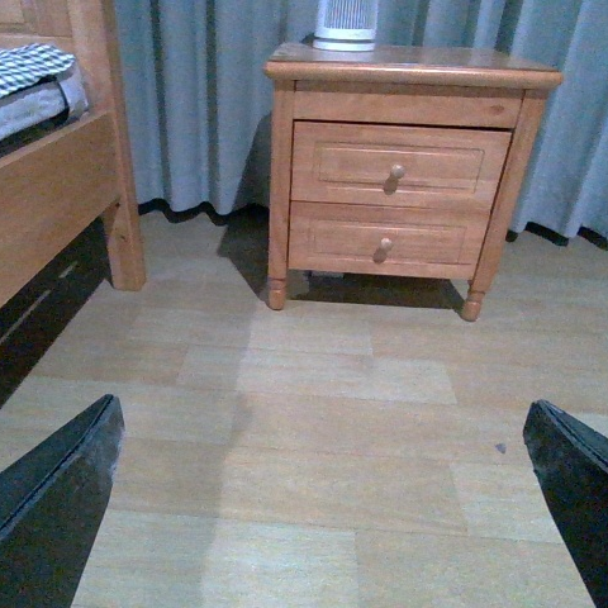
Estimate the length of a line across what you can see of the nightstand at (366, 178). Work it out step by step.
Actual span ~ 43.0 cm
Endpoints: (272, 173), (520, 187)
Span in pixels = sqrt((520 - 272)**2 + (187 - 173)**2) = 248 px
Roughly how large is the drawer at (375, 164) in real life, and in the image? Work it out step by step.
Actual span ~ 36.1 cm
Endpoints: (292, 160), (501, 171)
Span in pixels = sqrt((501 - 292)**2 + (171 - 160)**2) = 209 px
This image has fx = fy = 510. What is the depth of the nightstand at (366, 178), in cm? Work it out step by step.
Depth = focal length * actual span / span in pixels = 510 * 43.0 / 248 = 88.4 cm
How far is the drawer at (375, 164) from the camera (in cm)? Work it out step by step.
Depth = focal length * actual span / span in pixels = 510 * 36.1 / 209 = 88.1 cm
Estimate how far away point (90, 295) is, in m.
1.088
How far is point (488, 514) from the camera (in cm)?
64.9
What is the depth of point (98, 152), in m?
0.828
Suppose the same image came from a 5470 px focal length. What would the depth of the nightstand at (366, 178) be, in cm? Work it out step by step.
Depth = focal length * actual span / span in pixels = 5470 * 43.0 / 248 = 948.4 cm
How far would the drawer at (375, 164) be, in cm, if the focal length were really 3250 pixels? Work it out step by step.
Depth = focal length * actual span / span in pixels = 3250 * 36.1 / 209 = 561.4 cm
